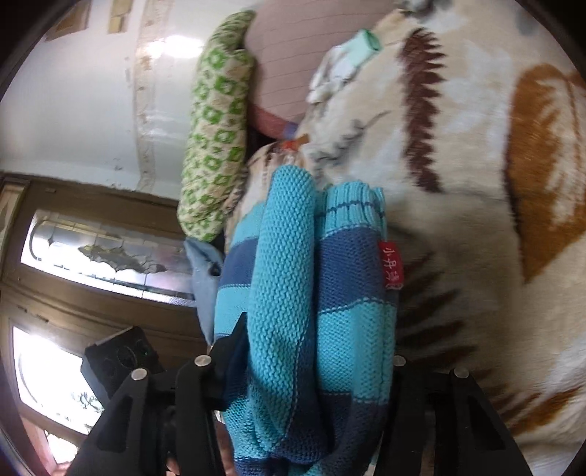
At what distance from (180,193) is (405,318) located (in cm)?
138.9

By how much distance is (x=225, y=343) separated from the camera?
89 mm

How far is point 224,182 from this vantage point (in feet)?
1.73

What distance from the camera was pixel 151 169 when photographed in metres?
1.02

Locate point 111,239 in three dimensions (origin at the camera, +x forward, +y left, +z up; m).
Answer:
(0.955, 1.058, 0.105)

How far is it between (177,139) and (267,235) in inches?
42.08

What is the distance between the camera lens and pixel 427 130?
0.14 meters

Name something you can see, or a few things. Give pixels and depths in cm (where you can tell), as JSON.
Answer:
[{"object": "red label", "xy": [391, 266], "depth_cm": 8.7}, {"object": "patterned cushion", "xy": [216, 125], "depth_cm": 38.6}, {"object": "leaf blanket", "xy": [494, 183]}, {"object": "knit garment", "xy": [308, 311], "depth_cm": 8.8}, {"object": "pale garments", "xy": [344, 62]}]

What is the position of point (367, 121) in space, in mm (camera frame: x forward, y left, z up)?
(207, -77, 150)

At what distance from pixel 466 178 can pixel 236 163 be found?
1.622 ft

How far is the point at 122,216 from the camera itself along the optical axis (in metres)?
1.01

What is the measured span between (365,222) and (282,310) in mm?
51

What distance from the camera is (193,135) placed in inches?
16.88

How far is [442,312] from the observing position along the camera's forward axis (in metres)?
0.11

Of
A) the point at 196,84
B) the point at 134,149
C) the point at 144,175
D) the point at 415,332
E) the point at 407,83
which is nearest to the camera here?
the point at 415,332

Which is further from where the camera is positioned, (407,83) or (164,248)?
(164,248)

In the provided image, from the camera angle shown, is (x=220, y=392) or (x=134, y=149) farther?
(x=134, y=149)

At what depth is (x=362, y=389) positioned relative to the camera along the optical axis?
0.07 meters
